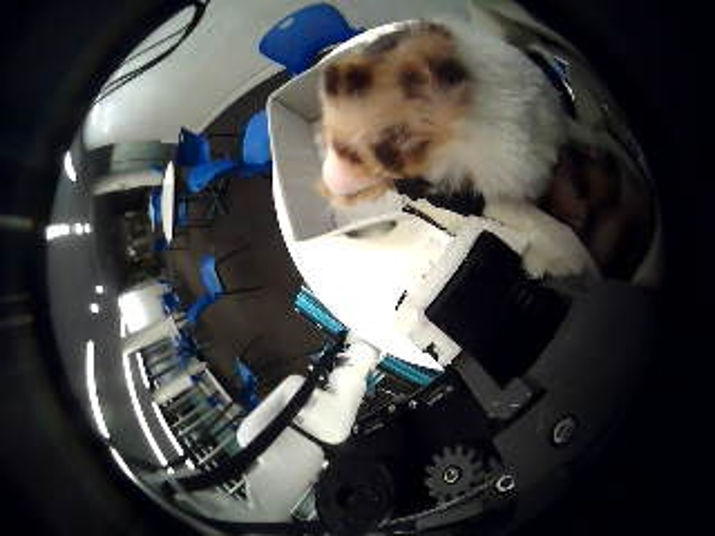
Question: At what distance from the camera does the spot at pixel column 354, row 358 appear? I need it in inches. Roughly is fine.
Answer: Around 17 inches

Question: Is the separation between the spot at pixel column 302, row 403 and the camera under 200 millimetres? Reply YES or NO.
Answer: NO

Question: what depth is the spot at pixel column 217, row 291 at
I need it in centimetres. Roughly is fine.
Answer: Around 149 centimetres

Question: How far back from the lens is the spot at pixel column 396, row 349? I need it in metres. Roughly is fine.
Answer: Around 0.43 metres

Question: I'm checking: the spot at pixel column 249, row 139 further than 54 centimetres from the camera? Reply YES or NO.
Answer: YES

